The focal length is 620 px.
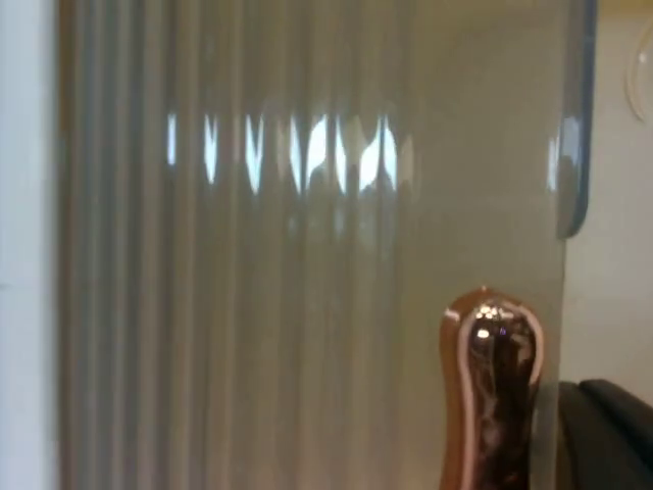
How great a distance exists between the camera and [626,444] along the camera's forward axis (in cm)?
9.6

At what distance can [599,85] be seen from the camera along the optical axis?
303 millimetres

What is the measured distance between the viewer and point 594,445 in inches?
3.66

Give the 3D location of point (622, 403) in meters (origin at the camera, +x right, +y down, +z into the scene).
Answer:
(0.051, 0.025, 0.109)

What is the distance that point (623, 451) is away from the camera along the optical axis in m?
0.093

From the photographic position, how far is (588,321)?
0.311 meters

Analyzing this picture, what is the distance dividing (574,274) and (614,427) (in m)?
0.229

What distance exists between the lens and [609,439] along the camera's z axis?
0.095 metres

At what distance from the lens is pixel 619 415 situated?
0.339 feet

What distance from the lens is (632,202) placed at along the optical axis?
11.57 inches

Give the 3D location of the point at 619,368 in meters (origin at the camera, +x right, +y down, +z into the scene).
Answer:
(0.138, 0.053, 0.301)

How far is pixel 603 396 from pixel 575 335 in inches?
8.50

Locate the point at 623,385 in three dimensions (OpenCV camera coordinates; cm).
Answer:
(13.9, 6.1, 30.0)

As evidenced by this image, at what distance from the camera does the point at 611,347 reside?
0.303 metres

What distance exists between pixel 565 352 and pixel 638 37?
0.507ft
